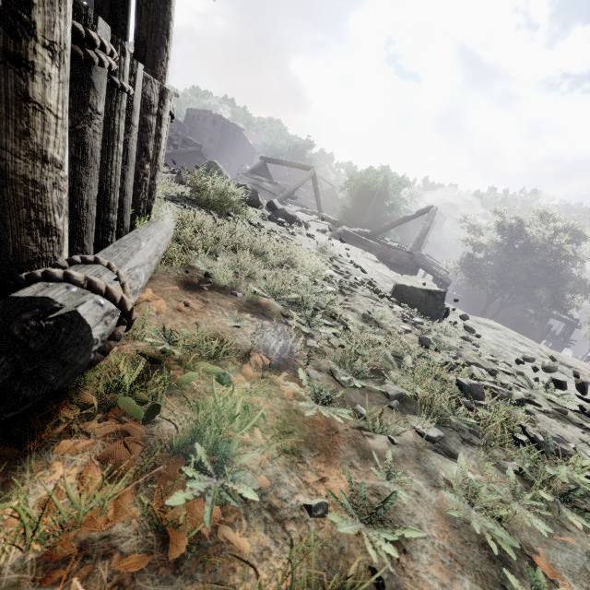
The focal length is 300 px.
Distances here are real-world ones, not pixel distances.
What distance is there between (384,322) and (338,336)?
586 mm

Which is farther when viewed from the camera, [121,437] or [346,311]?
[346,311]

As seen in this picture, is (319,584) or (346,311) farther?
(346,311)

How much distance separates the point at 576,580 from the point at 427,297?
2.98 metres

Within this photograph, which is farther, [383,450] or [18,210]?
[383,450]

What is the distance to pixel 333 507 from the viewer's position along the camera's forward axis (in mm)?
854

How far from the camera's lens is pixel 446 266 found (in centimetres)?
2755

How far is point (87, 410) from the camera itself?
0.80 metres

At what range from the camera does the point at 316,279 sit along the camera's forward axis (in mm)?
3027

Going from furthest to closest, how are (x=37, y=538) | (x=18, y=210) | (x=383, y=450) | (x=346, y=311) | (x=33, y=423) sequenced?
(x=346, y=311) → (x=383, y=450) → (x=18, y=210) → (x=33, y=423) → (x=37, y=538)

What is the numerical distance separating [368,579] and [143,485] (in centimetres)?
60

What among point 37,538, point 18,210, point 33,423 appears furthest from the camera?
point 18,210

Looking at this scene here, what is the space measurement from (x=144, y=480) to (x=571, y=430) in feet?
7.90

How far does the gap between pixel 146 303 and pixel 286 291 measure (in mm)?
1016

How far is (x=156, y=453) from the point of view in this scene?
2.47 ft

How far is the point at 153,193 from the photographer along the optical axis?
2.28 m

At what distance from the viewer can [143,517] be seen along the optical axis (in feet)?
2.23

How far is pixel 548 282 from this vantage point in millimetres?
24500

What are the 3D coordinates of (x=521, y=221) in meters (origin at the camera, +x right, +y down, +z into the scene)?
(18.76, -6.08, 24.45)

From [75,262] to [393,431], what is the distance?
1.33 metres

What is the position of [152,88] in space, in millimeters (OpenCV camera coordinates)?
(-874, -1270, 1810)

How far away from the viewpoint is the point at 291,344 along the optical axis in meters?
1.59

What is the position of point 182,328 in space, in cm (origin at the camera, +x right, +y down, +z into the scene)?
(-54, 16, 142)
